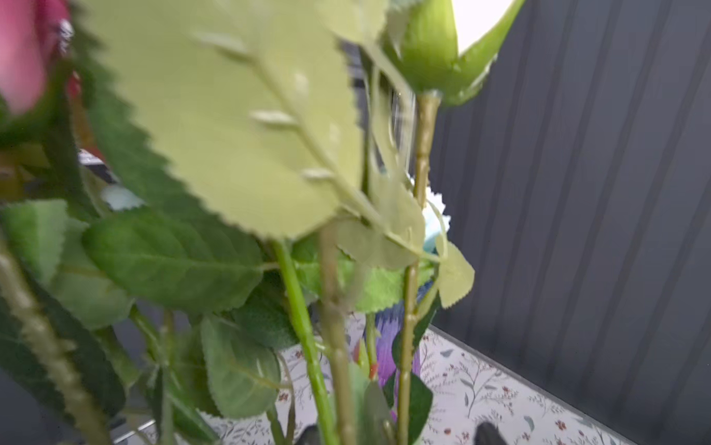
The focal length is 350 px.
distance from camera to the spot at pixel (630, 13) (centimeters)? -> 43.8cm
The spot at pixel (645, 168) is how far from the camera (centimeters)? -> 44.9cm
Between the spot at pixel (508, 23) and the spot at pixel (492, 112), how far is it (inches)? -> 21.5in
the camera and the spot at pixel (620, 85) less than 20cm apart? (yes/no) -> no
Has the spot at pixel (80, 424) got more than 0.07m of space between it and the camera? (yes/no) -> yes
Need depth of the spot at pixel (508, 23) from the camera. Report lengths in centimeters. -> 10.1cm
